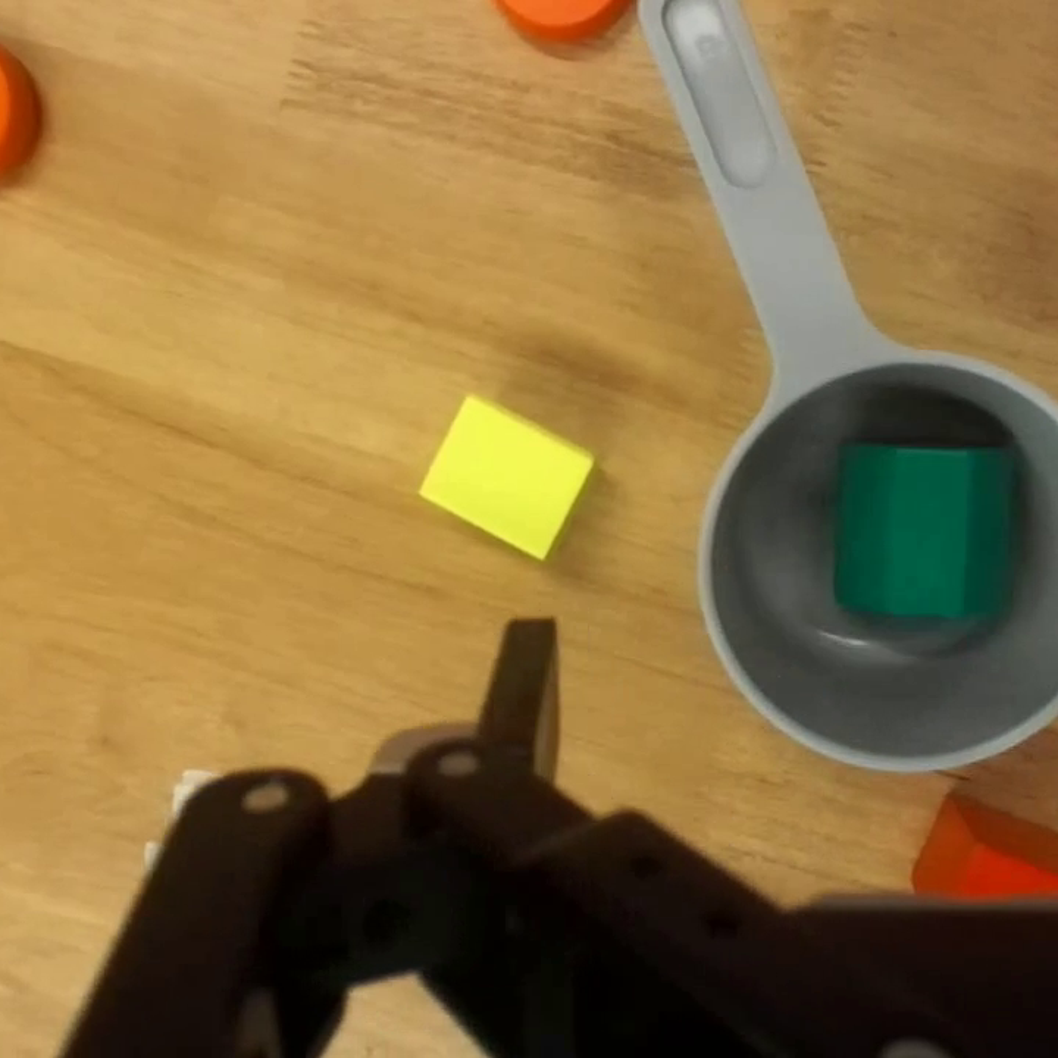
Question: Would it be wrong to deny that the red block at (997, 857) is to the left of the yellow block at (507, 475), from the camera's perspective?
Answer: no

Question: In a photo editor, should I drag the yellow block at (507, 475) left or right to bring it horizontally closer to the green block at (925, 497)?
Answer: right

